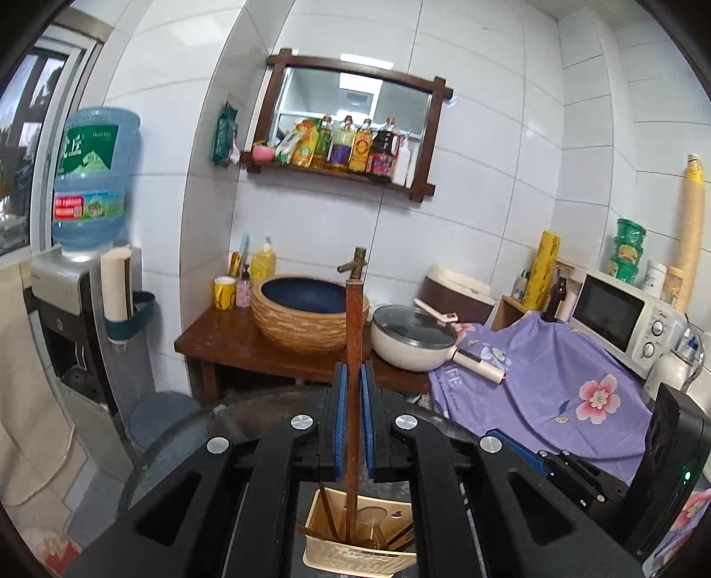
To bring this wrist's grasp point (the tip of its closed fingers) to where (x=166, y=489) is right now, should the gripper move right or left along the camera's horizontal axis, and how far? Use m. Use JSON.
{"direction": "left", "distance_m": 0.047}

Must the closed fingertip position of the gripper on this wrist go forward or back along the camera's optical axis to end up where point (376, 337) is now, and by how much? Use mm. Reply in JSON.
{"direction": "forward", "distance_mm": 693}

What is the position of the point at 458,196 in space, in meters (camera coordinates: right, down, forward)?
(0.443, -0.440, 1.049)

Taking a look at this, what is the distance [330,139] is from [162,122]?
0.61 m

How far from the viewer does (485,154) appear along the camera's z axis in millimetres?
984

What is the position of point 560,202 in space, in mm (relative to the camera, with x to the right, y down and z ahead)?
(1032, -485, 1023)

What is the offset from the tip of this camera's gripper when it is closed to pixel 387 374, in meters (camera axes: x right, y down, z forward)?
(0.097, 0.189, 0.660)

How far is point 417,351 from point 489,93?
1.19 metres

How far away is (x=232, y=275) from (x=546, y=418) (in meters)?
1.26

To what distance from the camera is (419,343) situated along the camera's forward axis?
0.75 metres

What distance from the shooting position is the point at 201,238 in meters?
0.78

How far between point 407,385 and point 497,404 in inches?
11.53

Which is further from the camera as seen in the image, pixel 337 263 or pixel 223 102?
pixel 337 263

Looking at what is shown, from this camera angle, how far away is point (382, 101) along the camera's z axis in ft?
2.96

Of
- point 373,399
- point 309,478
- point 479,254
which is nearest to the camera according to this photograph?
point 309,478

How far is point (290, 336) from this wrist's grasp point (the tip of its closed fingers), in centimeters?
64.3

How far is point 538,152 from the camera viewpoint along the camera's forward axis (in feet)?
3.19

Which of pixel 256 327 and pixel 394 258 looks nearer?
pixel 256 327

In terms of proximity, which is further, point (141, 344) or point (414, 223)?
point (414, 223)

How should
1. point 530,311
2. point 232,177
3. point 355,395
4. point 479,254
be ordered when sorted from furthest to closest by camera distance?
point 479,254
point 530,311
point 232,177
point 355,395

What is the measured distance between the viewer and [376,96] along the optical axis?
89.3 cm

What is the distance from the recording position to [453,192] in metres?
1.04

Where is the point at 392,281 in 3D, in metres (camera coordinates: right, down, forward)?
(0.158, -0.075, 1.159)

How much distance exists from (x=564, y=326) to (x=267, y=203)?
1.28 meters

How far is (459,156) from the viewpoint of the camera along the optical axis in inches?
38.92

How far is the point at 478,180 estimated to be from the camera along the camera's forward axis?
1.03 metres

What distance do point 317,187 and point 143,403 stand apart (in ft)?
3.43
